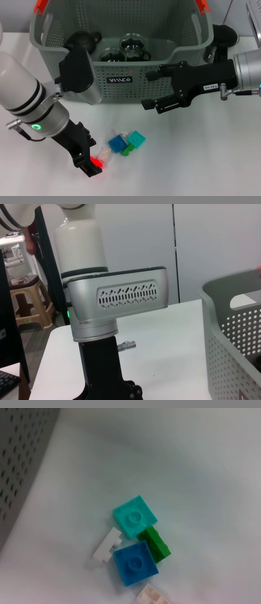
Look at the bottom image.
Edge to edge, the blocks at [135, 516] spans three centimetres.
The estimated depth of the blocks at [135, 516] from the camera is twenty-four centimetres.
